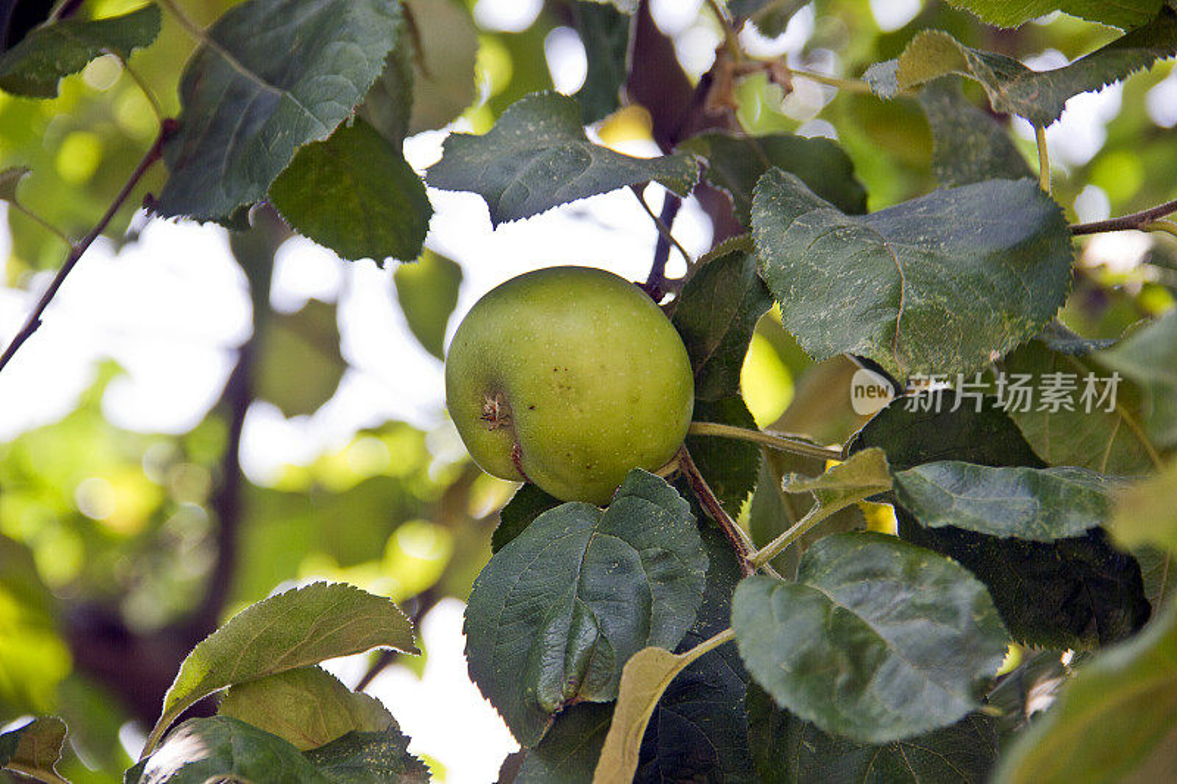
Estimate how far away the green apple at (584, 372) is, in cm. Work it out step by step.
Opposite edges: (445, 386), (694, 386)
Real size: about 5.8 cm
Apparent size = 694 - 445 = 249 px
Focal length: about 4660 px
Depth = focal length * real size / apparent size = 4660 * 5.8 / 249 = 108.5 cm
